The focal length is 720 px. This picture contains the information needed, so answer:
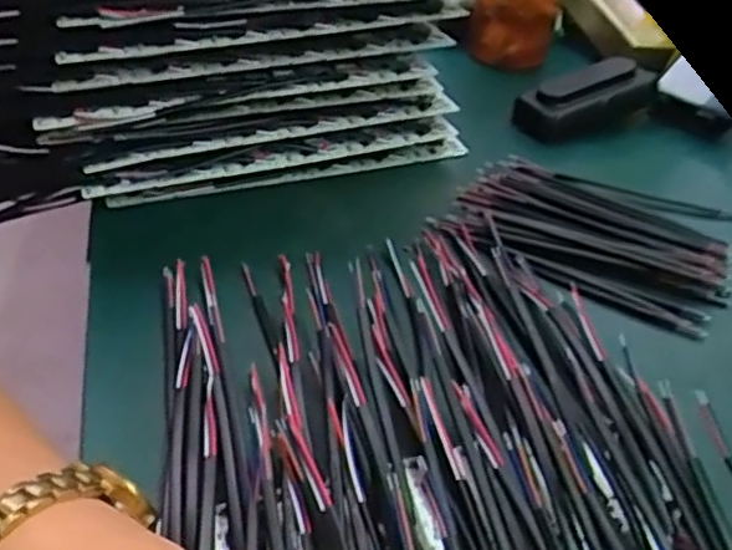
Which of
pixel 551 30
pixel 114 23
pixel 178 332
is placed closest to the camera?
pixel 178 332

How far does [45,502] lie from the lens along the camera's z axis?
20.0 cm

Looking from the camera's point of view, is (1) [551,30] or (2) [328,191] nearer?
(2) [328,191]

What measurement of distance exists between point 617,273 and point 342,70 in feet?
0.671

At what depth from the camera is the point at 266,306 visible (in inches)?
14.12

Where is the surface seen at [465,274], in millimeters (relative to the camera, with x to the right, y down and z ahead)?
(53, 0, 378)

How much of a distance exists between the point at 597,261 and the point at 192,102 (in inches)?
9.87

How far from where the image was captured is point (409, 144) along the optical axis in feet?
1.592

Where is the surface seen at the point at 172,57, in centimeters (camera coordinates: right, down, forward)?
(-11.1, -12.4, 41.0)

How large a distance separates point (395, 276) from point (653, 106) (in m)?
0.272

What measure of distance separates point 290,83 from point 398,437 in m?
0.244

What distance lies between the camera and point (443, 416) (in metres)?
0.291

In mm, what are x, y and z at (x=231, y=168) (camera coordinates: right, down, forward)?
(-84, -67, 448)

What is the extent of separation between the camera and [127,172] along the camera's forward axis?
0.423 m

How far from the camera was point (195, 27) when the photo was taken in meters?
0.398

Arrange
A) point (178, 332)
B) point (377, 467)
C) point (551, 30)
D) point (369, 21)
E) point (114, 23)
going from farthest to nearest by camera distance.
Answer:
point (551, 30) > point (369, 21) > point (114, 23) > point (178, 332) > point (377, 467)

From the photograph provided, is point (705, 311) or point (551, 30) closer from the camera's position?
point (705, 311)

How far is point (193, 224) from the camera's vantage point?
0.435 m

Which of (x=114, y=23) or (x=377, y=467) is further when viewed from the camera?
(x=114, y=23)

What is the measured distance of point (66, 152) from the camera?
413 mm

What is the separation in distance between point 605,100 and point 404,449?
1.078 feet

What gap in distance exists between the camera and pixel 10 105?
1.312ft

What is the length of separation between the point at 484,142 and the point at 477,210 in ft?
0.322
